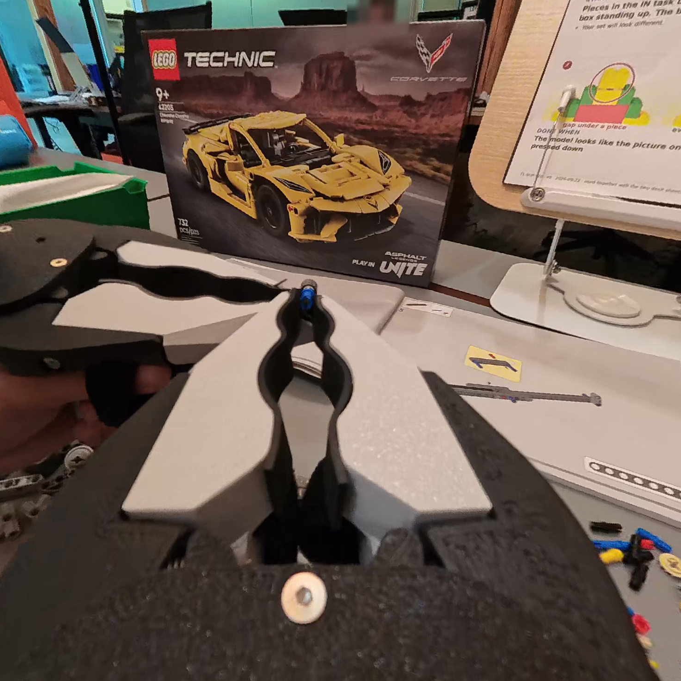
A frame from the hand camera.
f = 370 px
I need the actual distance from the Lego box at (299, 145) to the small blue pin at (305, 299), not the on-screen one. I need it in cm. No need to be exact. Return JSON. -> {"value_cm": 37}
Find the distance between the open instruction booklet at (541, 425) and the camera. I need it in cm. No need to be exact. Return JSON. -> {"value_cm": 30}
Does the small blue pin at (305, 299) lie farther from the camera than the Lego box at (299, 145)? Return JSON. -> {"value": false}
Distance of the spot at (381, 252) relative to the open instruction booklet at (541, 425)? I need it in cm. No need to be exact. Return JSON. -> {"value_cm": 27}
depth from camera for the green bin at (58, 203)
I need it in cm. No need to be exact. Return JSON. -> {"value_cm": 41}
